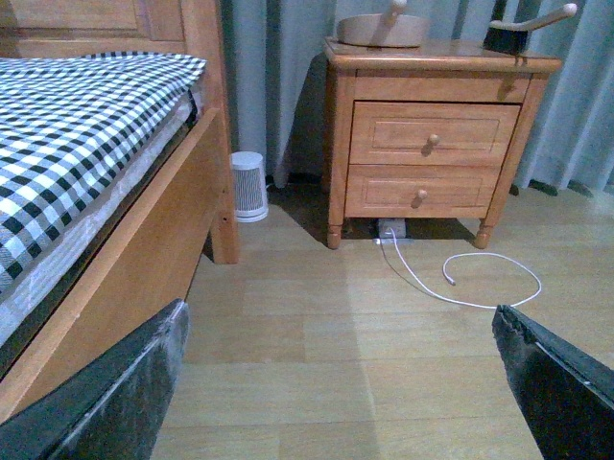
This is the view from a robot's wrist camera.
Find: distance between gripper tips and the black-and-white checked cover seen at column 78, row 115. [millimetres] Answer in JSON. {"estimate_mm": 420}
